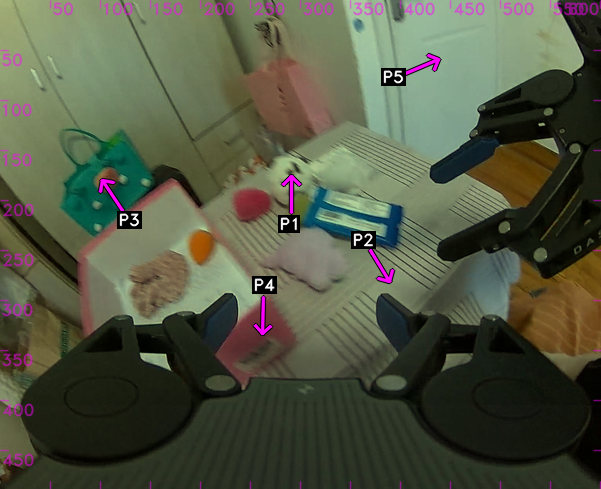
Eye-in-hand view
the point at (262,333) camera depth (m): 0.264
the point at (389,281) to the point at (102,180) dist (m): 0.839
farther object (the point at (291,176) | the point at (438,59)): point at (438,59)
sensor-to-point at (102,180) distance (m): 0.722
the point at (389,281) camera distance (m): 0.344
